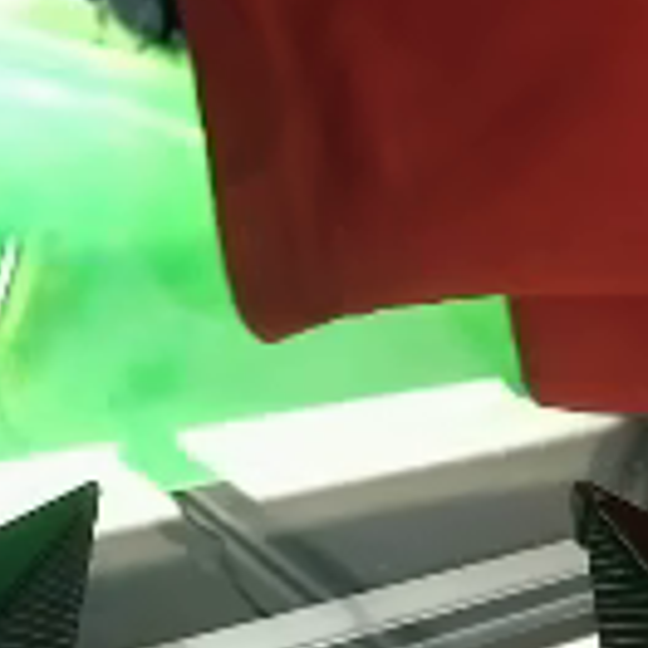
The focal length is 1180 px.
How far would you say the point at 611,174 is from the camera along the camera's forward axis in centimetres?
25.1

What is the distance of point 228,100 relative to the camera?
23.7 centimetres

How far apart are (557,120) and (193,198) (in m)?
0.08

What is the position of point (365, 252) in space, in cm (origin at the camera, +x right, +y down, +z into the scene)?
(0.8, -1.4, 23.6)

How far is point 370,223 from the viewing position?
0.23 m

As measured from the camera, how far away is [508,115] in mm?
238

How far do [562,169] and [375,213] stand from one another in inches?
1.63

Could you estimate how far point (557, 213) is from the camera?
0.25 metres

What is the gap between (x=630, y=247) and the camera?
26.0 cm

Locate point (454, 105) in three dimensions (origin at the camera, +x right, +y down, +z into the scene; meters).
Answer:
(0.026, -0.044, 0.236)

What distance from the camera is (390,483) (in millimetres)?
292

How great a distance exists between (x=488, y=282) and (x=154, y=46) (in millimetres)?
84

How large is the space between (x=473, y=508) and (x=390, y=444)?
0.111 ft

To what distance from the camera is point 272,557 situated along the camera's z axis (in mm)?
280

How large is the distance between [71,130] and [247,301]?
49 mm

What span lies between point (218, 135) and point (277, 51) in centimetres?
2.0

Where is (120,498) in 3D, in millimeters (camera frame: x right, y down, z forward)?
(-44, 38, 256)

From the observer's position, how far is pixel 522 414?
1.012 ft
